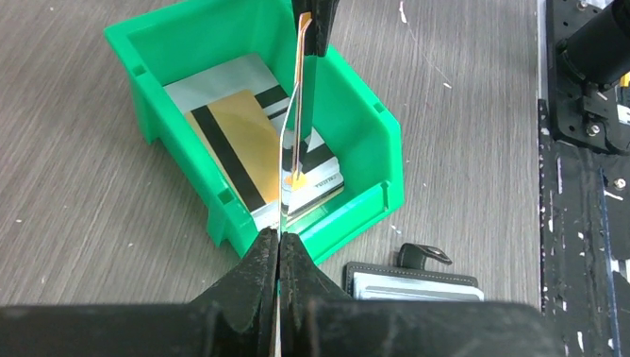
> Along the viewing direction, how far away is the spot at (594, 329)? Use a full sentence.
The distance from the camera to the spot at (594, 329) is 328 millimeters.
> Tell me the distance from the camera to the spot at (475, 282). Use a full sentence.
From the viewpoint of this photo, the spot at (475, 282) is 309 millimeters away.
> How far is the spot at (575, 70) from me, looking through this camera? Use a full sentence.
The camera sees the spot at (575, 70) at a depth of 424 millimeters.
